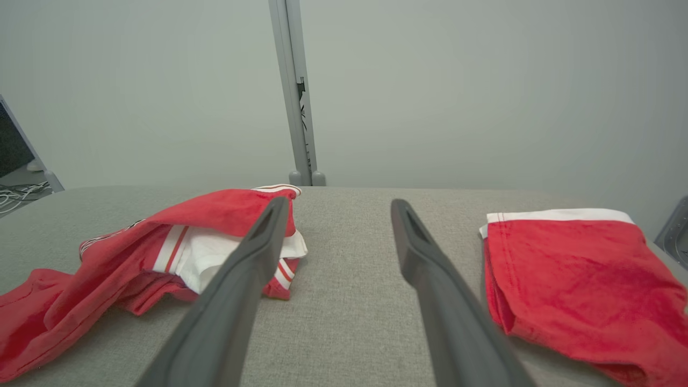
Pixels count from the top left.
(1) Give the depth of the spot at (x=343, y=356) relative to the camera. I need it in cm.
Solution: Around 20.5 cm.
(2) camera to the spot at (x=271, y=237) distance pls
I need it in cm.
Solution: It's roughly 8.3 cm from the lens.
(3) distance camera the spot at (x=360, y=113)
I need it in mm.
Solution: Somewhere near 649 mm.
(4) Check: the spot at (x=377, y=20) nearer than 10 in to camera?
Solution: no
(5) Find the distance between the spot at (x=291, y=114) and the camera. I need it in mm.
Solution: I'd estimate 682 mm.
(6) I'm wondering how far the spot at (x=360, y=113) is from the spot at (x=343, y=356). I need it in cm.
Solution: They're about 55.0 cm apart.
